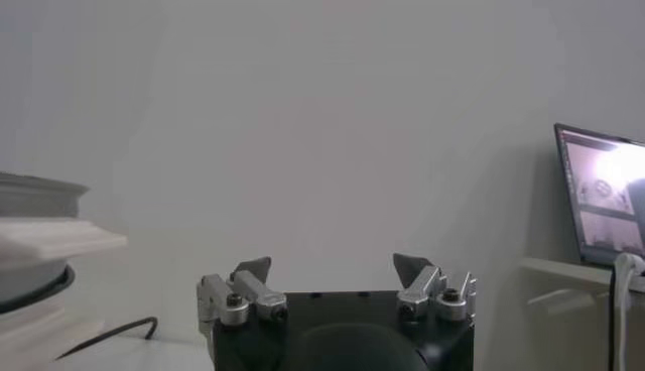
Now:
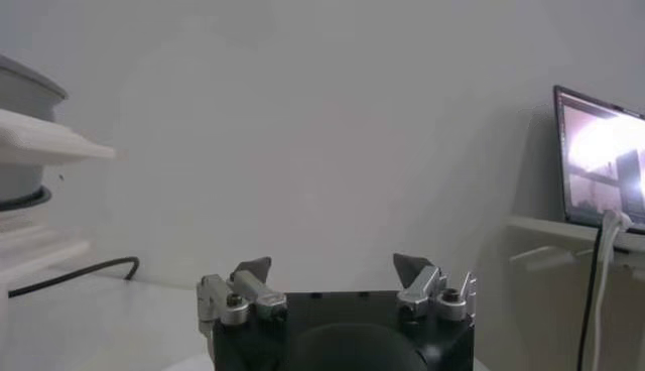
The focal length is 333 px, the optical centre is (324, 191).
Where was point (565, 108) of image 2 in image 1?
[569, 145]
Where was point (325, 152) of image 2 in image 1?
[332, 205]
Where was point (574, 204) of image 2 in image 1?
[589, 242]
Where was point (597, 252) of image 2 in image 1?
[613, 295]
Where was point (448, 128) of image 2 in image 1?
[452, 173]
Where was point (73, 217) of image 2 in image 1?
[98, 280]
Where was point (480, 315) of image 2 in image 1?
[503, 362]
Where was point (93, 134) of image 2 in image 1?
[117, 202]
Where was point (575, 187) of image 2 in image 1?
[588, 224]
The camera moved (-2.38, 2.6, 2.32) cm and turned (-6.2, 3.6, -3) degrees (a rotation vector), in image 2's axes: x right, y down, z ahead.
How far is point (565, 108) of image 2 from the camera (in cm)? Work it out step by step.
In image 1: (569, 145)
Lens distortion: small
Corrected for the turn = (569, 145) rotated by (6.2, -3.6, 3) degrees = (545, 123)
Disparity in x = 545 - 565 = -20 px
Pixels from centre = 545 - 324 = 221 px
Depth = (focal length × move right - pixels from centre × move ahead) / disparity = (333 × (-2.38) - 221 × 2.32) / (-20) = (-792.54 - 512.72) / (-20) = -1305.26 / (-20) = 65.3 cm
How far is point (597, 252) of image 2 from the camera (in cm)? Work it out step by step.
In image 1: (613, 295)
Lens distortion: small
Corrected for the turn = (613, 295) rotated by (6.2, -3.6, 3) degrees = (566, 266)
Disparity in x = 566 - 597 = -31 px
Pixels from centre = 566 - 324 = 242 px
Depth = (focal length × move right - pixels from centre × move ahead) / disparity = (333 × (-2.38) - 242 × 2.32) / (-31) = (-792.54 - 561.44) / (-31) = -1353.98 / (-31) = 43.7 cm
